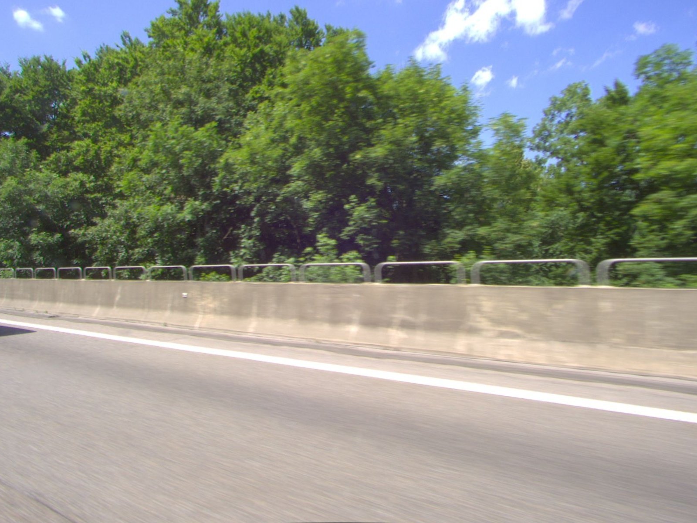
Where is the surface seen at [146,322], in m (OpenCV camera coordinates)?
(-5.70, 1.65, 11.92)

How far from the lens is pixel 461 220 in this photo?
14724 mm

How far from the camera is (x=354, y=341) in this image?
8.35 meters

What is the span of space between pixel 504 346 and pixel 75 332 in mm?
10059

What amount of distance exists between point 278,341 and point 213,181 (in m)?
12.0

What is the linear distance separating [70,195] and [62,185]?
2.07 m

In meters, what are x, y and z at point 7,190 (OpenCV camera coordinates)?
(-21.30, -4.27, 26.30)

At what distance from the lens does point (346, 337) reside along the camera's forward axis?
8.47m

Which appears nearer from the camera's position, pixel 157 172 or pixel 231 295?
pixel 231 295

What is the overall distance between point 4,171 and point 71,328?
82.6 ft

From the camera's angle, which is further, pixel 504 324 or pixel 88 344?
pixel 88 344

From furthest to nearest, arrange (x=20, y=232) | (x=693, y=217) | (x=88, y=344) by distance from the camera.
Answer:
(x=20, y=232)
(x=693, y=217)
(x=88, y=344)

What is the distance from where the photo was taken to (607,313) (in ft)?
20.9

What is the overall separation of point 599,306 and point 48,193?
31641 millimetres

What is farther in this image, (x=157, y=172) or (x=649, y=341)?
(x=157, y=172)

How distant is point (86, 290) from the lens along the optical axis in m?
14.2

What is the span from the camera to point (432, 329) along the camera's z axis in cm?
768

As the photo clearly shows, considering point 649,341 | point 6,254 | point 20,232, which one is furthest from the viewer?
point 6,254

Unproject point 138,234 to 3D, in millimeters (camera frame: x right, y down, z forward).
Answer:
(-10071, -1247, 20273)

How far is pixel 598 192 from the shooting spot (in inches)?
734

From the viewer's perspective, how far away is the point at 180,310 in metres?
11.4

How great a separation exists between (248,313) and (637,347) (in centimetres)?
755

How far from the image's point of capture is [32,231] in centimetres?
2835
